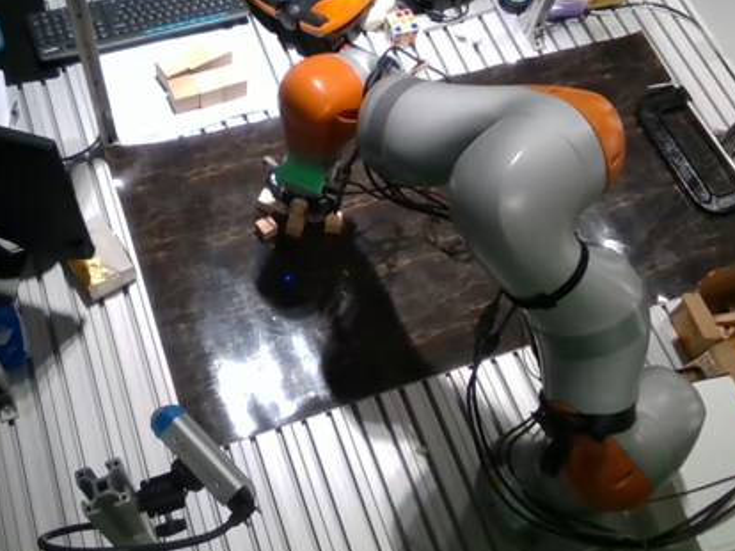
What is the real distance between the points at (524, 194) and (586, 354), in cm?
22.1
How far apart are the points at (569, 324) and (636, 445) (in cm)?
17.4
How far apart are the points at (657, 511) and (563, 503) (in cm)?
11.2
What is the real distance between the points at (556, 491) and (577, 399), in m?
0.136
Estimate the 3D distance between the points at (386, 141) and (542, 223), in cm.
24.0
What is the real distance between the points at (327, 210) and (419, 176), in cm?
47.3
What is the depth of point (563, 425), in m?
0.953
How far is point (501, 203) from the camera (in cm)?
80.5
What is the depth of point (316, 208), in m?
1.457
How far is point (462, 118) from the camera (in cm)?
93.4
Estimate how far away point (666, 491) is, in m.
0.961
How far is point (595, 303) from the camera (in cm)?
87.5
